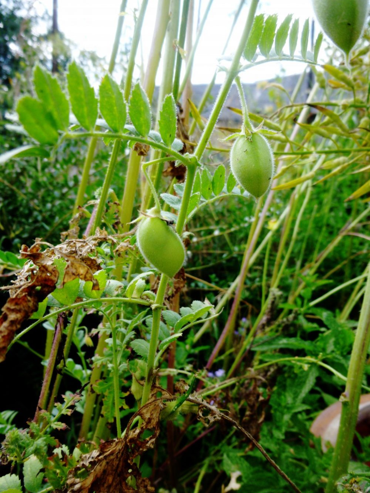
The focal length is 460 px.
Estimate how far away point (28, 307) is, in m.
0.148
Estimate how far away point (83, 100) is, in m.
0.138
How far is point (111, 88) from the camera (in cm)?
14.3
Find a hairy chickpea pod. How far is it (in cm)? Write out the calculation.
Position in the image: (160, 245)
Opposite edges: (144, 218), (177, 272)
Size in pixels = √((177 - 144)² + (272 - 218)²) = 63 px
Physical size ≈ 2.2 cm
Depth = focal length · physical size / size in pixels = 460 · 2.2 / 63 = 16.1 cm
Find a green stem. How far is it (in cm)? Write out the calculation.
Position in the image: (162, 288)
Opposite edges: (141, 404), (192, 164)
Size in pixels = √((192 - 141)² + (404 - 164)²) = 245 px
Physical size ≈ 9.2 cm
Depth = focal length · physical size / size in pixels = 460 · 9.2 / 245 = 17.3 cm
